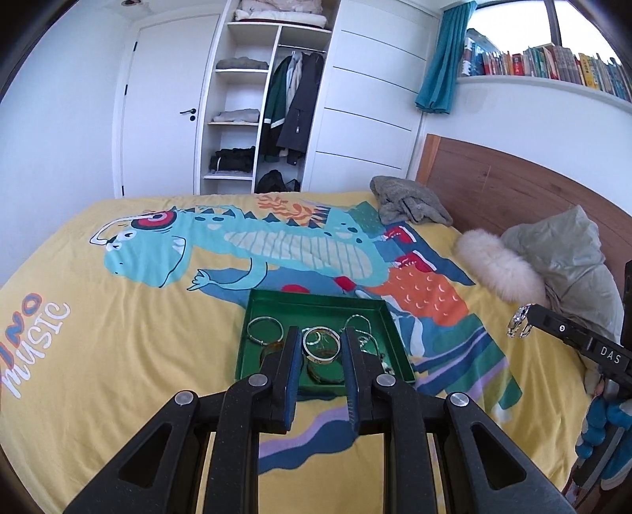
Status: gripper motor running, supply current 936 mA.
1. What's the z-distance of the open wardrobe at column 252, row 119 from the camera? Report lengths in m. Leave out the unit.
1.338
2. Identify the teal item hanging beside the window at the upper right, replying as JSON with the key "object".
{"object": "curtain"}
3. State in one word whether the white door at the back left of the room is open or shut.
Shut
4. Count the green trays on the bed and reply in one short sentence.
There is one green tray on the bed.
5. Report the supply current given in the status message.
936 mA
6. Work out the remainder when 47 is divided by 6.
The remainder is 5
